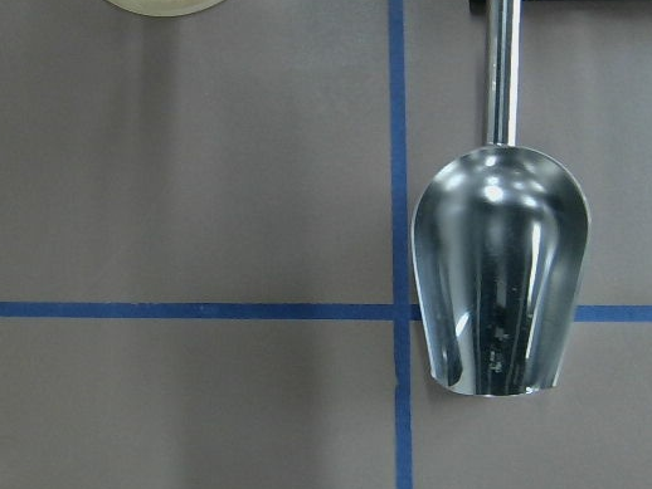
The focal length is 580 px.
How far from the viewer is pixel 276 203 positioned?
1.239 ft

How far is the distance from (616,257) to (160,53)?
1.063 ft

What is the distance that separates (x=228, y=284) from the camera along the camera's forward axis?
374mm

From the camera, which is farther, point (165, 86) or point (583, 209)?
point (165, 86)

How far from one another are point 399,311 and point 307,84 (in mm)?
160

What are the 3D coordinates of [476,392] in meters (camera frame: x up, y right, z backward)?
(-0.087, 0.088, -0.349)

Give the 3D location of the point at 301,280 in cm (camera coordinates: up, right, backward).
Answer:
(-2.3, -1.6, -37.3)

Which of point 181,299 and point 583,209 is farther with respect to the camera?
point 181,299

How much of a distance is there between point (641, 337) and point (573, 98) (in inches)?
6.05

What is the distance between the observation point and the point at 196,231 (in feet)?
1.241

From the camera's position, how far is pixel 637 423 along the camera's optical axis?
0.356 m

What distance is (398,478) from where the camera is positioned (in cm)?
35.9

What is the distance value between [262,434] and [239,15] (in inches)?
10.89

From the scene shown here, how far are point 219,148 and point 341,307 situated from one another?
13.2cm

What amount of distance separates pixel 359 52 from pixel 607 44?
159mm

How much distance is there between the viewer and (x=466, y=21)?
1.256ft

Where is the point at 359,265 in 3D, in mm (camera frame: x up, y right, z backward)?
(-14, 21, -372)

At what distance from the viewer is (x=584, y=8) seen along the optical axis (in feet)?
1.246

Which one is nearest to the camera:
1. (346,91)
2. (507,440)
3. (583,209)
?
(583,209)

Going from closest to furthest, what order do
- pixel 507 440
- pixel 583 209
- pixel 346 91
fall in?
pixel 583 209 < pixel 507 440 < pixel 346 91

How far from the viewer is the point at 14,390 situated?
0.374 metres

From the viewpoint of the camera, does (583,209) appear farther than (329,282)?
No

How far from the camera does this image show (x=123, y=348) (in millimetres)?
374
